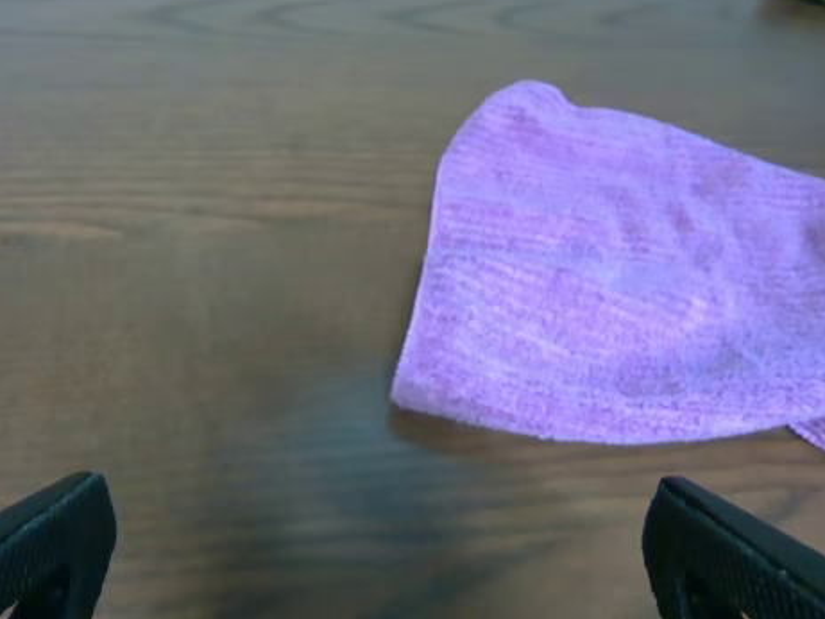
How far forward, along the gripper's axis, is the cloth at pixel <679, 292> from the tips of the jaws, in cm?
20.1 cm
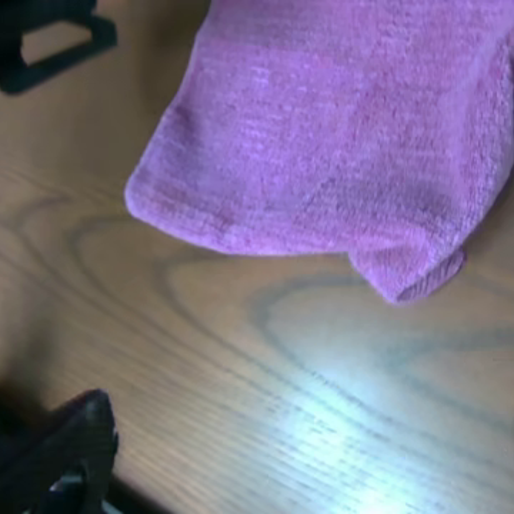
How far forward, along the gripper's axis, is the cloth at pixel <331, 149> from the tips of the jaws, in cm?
22.2 cm
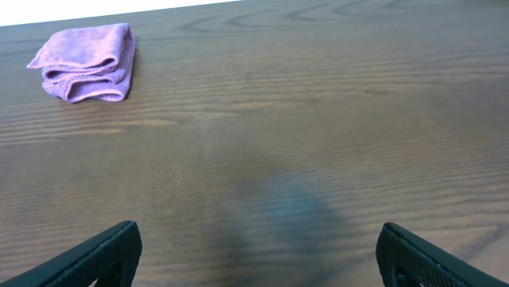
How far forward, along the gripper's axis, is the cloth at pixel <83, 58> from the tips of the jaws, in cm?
28.2 cm
